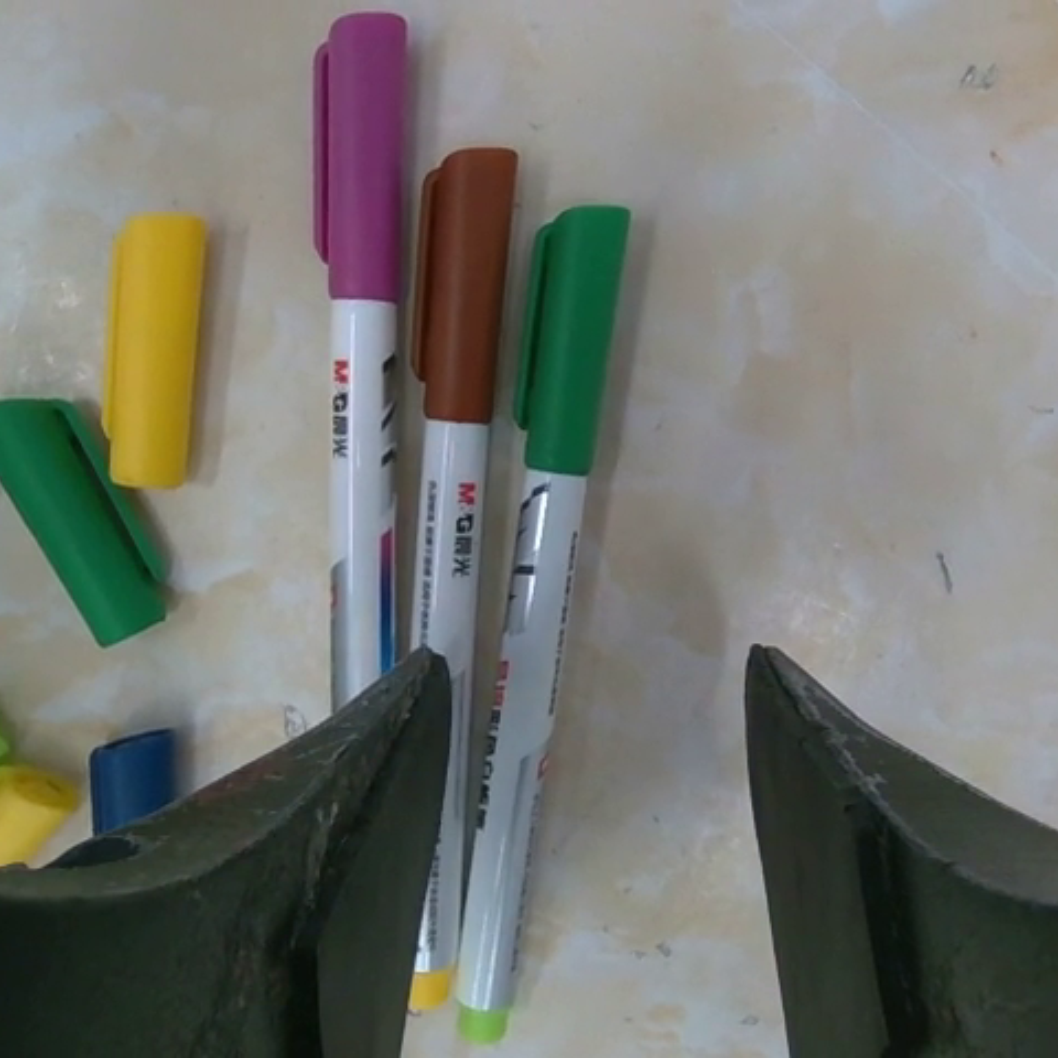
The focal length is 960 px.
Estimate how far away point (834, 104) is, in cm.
15.6
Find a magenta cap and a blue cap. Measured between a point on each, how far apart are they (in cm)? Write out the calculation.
Magenta cap: pixel (360, 65), depth ≈ 14.0 cm
Blue cap: pixel (133, 761), depth ≈ 15.2 cm
Difference across the image ≈ 11.3 cm
Depth difference = 15.2 − 14.0 = 1.2 cm
Distance = √(difference across the image² + depth difference²) = √(11.3² + 1.2²) = 11.4 cm
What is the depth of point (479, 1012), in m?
0.162
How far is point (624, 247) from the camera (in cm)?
15.6
